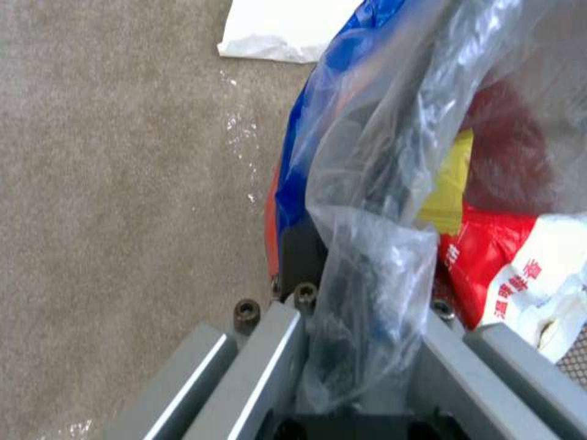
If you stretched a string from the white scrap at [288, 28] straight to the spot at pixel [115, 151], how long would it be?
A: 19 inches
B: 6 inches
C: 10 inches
C

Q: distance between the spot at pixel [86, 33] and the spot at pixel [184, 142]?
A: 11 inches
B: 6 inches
B

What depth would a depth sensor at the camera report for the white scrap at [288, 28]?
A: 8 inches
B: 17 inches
B

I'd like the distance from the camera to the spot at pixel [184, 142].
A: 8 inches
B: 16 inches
B

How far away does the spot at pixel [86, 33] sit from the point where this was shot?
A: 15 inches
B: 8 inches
A

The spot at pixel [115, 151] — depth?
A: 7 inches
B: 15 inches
B

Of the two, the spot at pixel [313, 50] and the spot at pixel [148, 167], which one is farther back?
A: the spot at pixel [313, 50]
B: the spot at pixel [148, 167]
A

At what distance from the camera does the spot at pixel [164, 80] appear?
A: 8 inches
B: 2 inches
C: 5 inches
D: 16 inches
D

